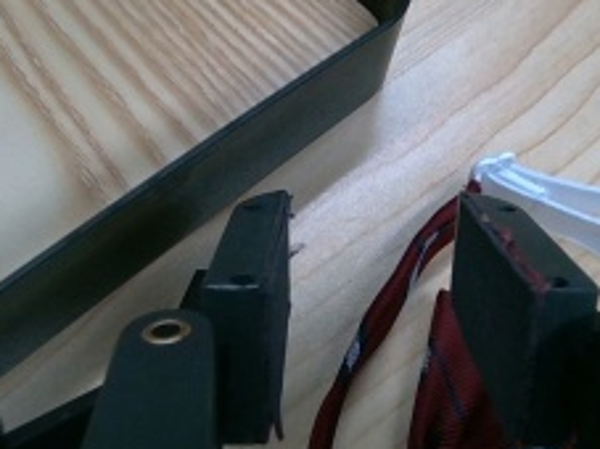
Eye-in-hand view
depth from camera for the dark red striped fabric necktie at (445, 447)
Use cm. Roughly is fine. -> 11 cm
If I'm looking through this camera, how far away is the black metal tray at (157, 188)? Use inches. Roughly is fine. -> 4 in
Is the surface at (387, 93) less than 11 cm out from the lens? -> nope
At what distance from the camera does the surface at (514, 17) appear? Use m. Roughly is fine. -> 0.17 m
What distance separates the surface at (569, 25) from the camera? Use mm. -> 170 mm
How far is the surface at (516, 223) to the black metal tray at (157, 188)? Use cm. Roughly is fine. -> 7 cm
